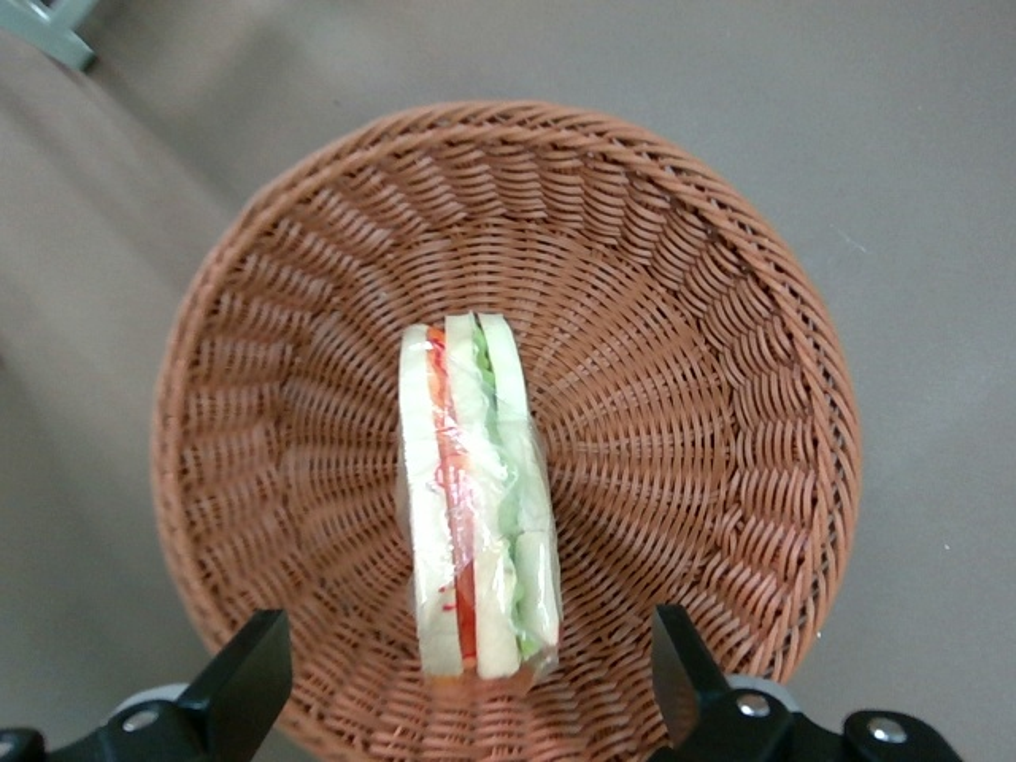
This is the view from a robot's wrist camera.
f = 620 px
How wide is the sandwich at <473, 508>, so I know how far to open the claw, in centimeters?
4.9 centimeters.
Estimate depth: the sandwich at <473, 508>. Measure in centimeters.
20.8 centimeters.
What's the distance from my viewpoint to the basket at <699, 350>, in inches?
11.1 inches.
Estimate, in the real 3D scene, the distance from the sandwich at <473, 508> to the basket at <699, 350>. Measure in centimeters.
13.7 centimeters.
